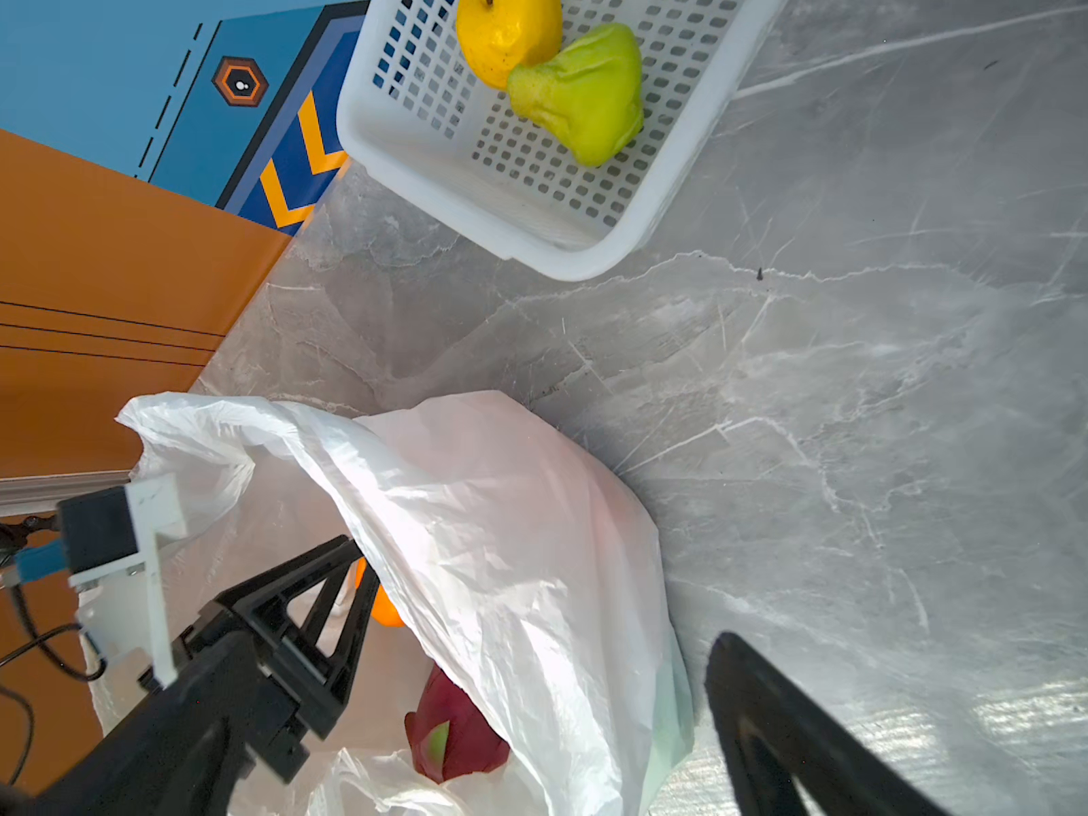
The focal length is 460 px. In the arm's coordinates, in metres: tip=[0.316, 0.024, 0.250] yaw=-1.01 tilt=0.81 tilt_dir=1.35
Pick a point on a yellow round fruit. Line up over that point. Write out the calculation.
Yellow round fruit: at (511, 32)
Spot straight below the gripper: (701, 503)
Error right in the image ~ -0.093 m
Error up in the image ~ 0.290 m
Image right, in the arm's axes = (cos(yaw), sin(yaw)) = (cos(-1.01), sin(-1.01)) = (0.532, -0.847)
Image up, in the arm's axes = (-sin(yaw), cos(yaw)) = (0.847, 0.532)
Move = error right * image right + error up * image up = -0.093 * (0.532, -0.847) + 0.290 * (0.847, 0.532) = (0.196, 0.233) m
Target = tip + move = (0.316, 0.024) + (0.196, 0.233) = (0.512, 0.257) m
Length of the move = sqrt(0.196**2 + 0.233**2) = 0.304 m
Lined up before the move (within 0.02 m)? 0.304 >= 0.02, so no
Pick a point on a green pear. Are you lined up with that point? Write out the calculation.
Green pear: at (579, 94)
Spot straight below the gripper: (701, 503)
Error right in the image ~ -0.045 m
Error up in the image ~ 0.228 m
Image right, in the arm's axes = (cos(yaw), sin(yaw)) = (cos(-1.01), sin(-1.01)) = (0.532, -0.847)
Image up, in the arm's axes = (-sin(yaw), cos(yaw)) = (0.847, 0.532)
Move = error right * image right + error up * image up = -0.045 * (0.532, -0.847) + 0.228 * (0.847, 0.532) = (0.169, 0.159) m
Target = tip + move = (0.316, 0.024) + (0.169, 0.159) = (0.485, 0.183) m
Length of the move = sqrt(0.169**2 + 0.159**2) = 0.232 m
Lined up (within 0.02 m)? 0.232 >= 0.02, so no
